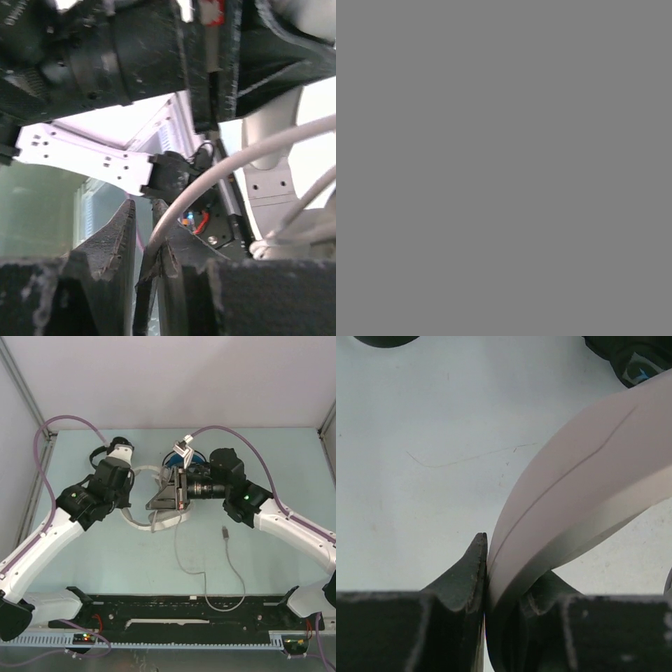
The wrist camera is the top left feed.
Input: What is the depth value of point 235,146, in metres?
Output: ~0.553 m
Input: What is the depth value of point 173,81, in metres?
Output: ~0.161 m
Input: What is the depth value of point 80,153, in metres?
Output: ~0.447 m
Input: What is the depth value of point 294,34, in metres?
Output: ~0.159 m
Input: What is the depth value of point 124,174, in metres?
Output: ~0.462 m
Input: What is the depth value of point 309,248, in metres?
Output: ~0.170 m
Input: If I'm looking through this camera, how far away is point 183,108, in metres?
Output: ~0.710 m
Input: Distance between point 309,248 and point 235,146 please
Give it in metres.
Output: ~0.394 m
